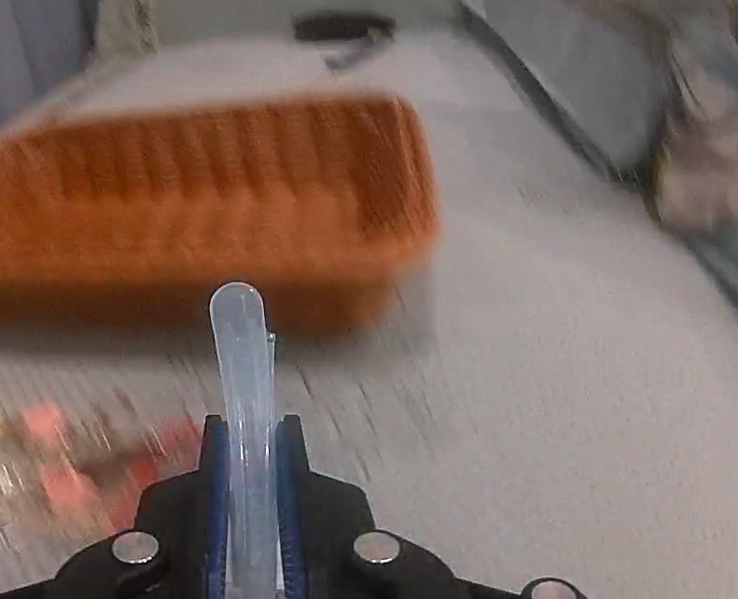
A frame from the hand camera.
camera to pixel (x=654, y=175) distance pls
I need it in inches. Approximately 15.6 inches.
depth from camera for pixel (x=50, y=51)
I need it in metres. I'd say 0.926 metres.
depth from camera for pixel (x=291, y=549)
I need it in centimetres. I'd say 8.0 centimetres.
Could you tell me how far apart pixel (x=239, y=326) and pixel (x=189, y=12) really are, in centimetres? Best guess: 108.9 centimetres.
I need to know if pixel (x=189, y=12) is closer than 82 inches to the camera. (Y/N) Y
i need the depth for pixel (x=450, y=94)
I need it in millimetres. 614 millimetres or so.
